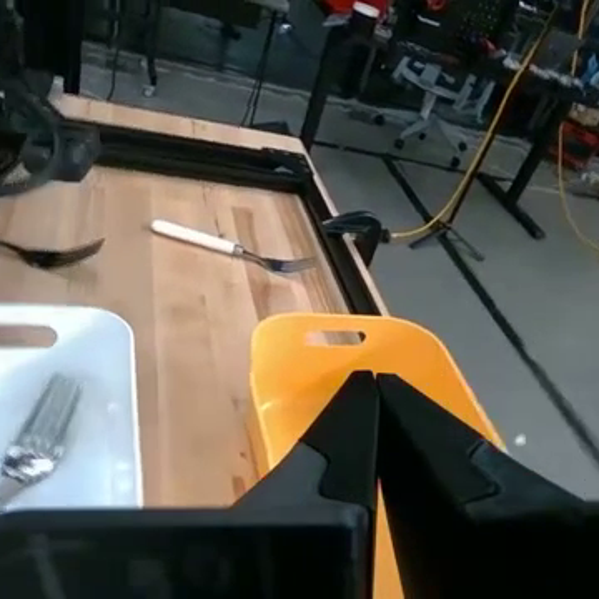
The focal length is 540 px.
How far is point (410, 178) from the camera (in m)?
3.247
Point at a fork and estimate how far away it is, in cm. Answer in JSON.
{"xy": [29, 460], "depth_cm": 30.4}
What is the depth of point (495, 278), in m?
2.591
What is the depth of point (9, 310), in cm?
29.9
